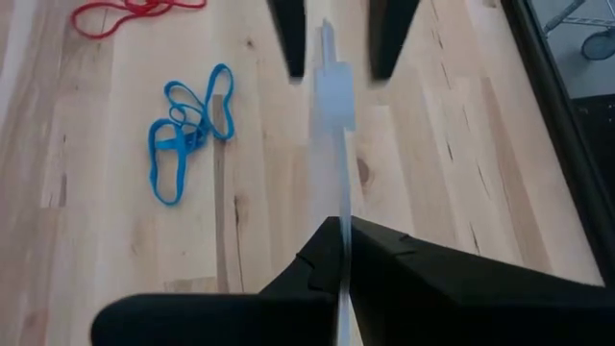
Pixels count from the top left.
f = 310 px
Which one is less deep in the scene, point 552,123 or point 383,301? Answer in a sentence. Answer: Point 383,301 is the nearer one.
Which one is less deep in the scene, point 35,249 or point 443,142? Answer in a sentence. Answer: Point 35,249 is the nearer one.
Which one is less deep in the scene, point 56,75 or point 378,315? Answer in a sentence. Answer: Point 378,315 is the nearer one.
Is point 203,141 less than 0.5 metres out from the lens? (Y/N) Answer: Y
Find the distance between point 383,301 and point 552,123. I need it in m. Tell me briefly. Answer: Close to 0.383 metres.
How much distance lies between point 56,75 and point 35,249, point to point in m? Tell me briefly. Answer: 0.153 metres
